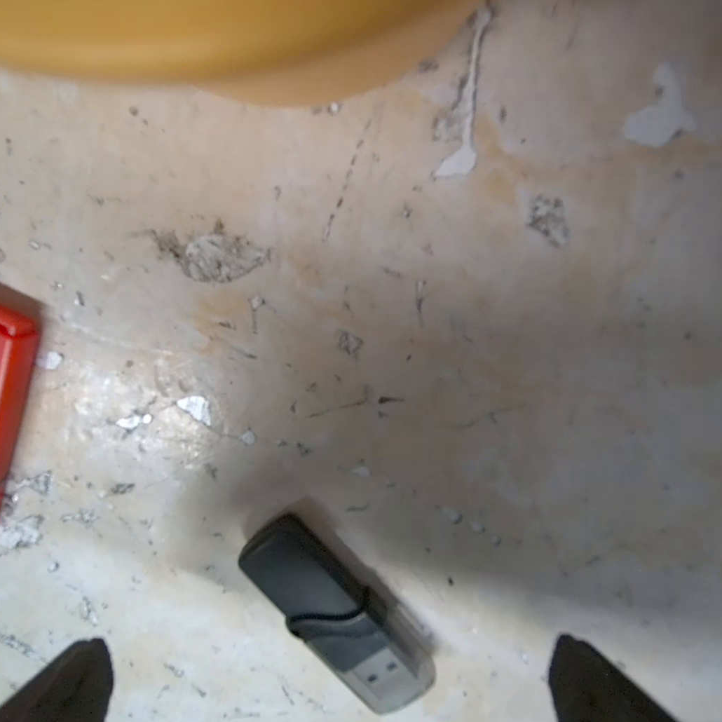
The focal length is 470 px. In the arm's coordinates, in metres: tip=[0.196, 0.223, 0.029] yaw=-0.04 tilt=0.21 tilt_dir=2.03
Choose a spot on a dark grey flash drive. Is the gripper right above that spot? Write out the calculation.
Dark grey flash drive: pixel (326, 607)
Going straight down, the gripper lands at: (317, 618)
Offset right in the image: about 0.002 m
Offset up in the image: about 0.003 m
Image right, in the arm's axes = (cos(yaw), sin(yaw)) = (cos(-0.04), sin(-0.04)) = (0.999, -0.040)
Image up, in the arm's axes = (-sin(yaw), cos(yaw)) = (0.040, 0.999)
Move = offset right * image right + offset up * image up = 0.002 * (0.999, -0.040) + 0.003 * (0.040, 0.999) = (0.002, 0.003) m
Goal = tip + move = (0.196, 0.223) + (0.002, 0.003) = (0.198, 0.226) m
Distance to move = sqrt(0.002^2 + 0.003^2) = 0.004 m
Lined up (within 0.02 m)? 0.004 < 0.02, so yes
